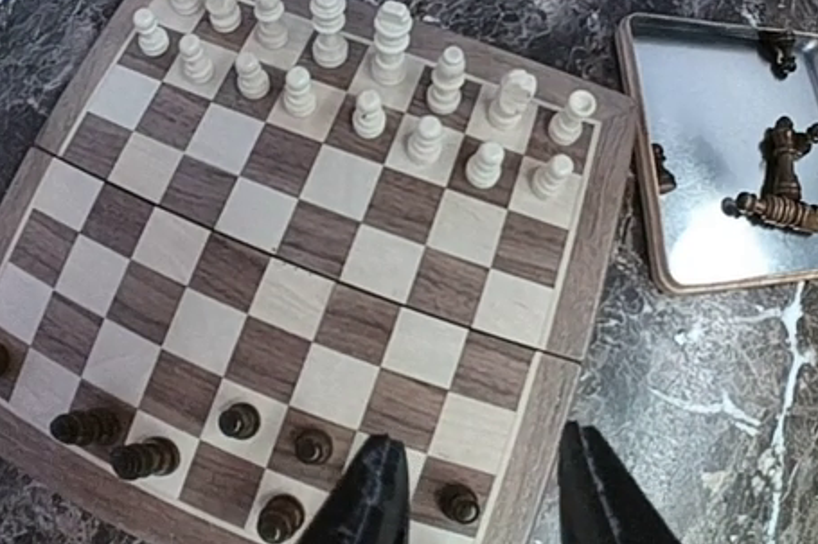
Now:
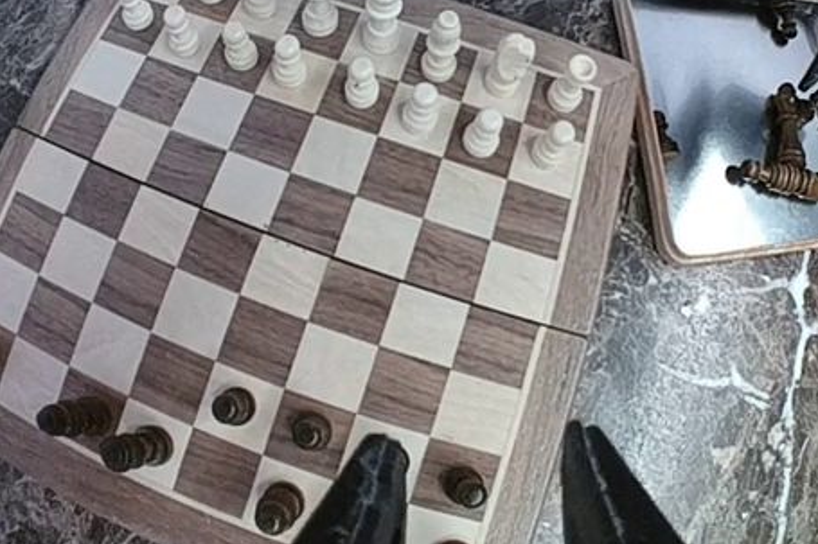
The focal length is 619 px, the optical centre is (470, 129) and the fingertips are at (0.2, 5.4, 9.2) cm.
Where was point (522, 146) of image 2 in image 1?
[522, 177]
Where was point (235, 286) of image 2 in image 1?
[243, 306]
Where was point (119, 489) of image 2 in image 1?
[126, 497]
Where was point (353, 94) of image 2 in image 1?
[360, 124]
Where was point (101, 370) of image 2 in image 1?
[112, 383]
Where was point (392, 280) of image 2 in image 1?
[394, 305]
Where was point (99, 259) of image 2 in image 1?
[113, 276]
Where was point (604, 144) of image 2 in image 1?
[603, 176]
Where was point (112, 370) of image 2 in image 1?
[122, 383]
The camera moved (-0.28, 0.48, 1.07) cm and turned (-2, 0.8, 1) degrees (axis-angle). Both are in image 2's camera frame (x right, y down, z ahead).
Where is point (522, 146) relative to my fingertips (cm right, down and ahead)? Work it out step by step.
Match in image 1: (522, 177)
Lens distortion: small
Without the rotation = (522, 177) rotated by (2, -0.8, -1) degrees = (514, 154)
Shift in x = 514 - 522 = -8 px, too small to triangulate
Depth ≈ 28.5 cm
Right of the camera = (x - centre x) × depth / focal length = (522 - 470) × 28.5 / 619 = 2.4 cm
Down from the camera = (y - centre y) × depth / focal length = (146 - 129) × 28.5 / 619 = 0.8 cm
From the fingertips = (right, down, depth) - fingertips = (2.4, 0.8, 28.5) - (0.2, 5.4, 9.2) = (2.2, -4.6, 19.3) cm
Between the fingers? no
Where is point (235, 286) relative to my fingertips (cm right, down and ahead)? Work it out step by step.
Match in image 1: (243, 306)
Lens distortion: too large to triangulate
Depth ≈ 23.8 cm
Right of the camera ≈ -9.7 cm
Down from the camera ≈ 6.5 cm
From the fingertips = (right, down, depth) - fingertips = (-9.7, 6.5, 23.8) - (0.2, 5.4, 9.2) = (-9.9, 1.1, 14.6) cm
Between the fingers? no
